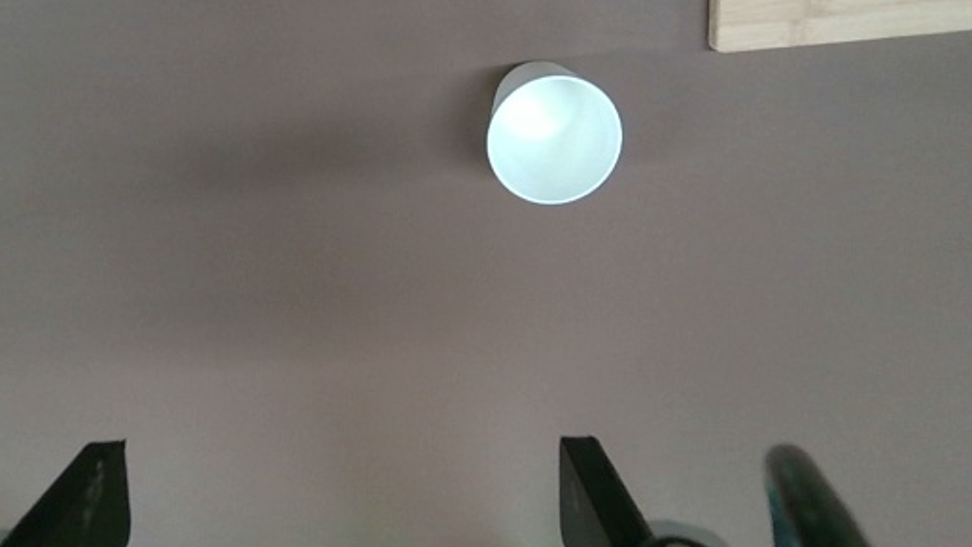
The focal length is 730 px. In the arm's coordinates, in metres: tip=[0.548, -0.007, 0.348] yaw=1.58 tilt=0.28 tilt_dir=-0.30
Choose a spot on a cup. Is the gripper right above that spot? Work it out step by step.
Cup: pixel (553, 127)
Going straight down, the gripper lands at: (416, 75)
Offset right in the picture ≈ 0.092 m
Offset up in the picture ≈ -0.033 m
Picture right, in the arm's axes = (cos(yaw), sin(yaw)) = (cos(1.58), sin(1.58)) = (-0.009, 1.000)
Picture up, in the arm's axes = (-sin(yaw), cos(yaw)) = (-1.000, -0.009)
Move = offset right × picture right + offset up × picture up = 0.092 × (-0.009, 1.000) + (-0.033) × (-1.000, -0.009) = (0.032, 0.092) m
New position = tip + move = (0.548, -0.007) + (0.032, 0.092) = (0.580, 0.085) m
Length of the move = √(0.032² + 0.092²) = 0.097 m
Lined up (within 0.02 m)? 0.097 ≥ 0.02, so no
